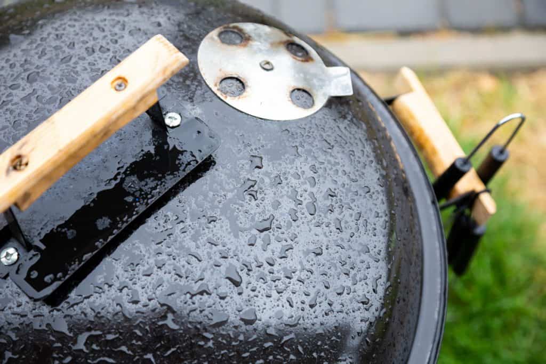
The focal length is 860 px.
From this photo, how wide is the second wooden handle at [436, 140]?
~30 mm.
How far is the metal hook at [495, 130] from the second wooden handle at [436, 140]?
~51 mm.
